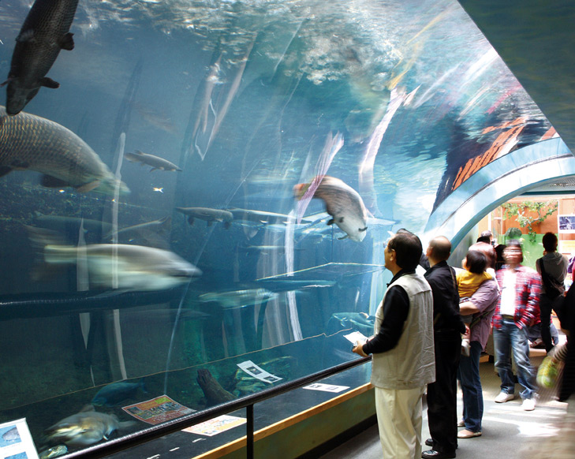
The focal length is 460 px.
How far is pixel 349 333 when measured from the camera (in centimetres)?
887

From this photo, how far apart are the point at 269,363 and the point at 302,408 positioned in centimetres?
302

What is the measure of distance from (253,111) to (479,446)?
419cm

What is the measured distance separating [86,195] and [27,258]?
760mm

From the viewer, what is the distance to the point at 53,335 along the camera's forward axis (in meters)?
4.30

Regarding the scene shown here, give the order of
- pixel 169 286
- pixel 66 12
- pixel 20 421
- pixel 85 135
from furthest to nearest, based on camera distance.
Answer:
1. pixel 169 286
2. pixel 85 135
3. pixel 66 12
4. pixel 20 421

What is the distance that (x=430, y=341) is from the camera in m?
2.87

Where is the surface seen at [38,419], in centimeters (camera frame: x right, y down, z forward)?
(-232, 178, 433)

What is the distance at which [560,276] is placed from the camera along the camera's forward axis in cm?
630

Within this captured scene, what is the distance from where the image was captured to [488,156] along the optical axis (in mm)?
8914

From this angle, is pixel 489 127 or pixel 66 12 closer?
pixel 66 12

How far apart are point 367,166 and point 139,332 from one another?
4.33 meters

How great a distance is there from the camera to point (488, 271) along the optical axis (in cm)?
478

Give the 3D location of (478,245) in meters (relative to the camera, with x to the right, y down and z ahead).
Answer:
(1.91, 0.16, 4.63)

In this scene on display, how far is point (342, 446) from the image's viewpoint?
4.17m

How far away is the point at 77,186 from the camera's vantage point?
14.1 feet

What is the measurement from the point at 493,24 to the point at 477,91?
4.70 metres

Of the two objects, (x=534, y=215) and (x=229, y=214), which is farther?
(x=534, y=215)

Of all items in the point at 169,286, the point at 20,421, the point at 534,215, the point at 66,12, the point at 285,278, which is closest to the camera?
the point at 20,421

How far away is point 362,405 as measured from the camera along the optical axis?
464cm

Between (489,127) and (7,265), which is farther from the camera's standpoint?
(489,127)

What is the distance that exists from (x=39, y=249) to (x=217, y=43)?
2582 millimetres

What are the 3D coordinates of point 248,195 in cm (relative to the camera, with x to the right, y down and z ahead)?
(-52, -45, 617)
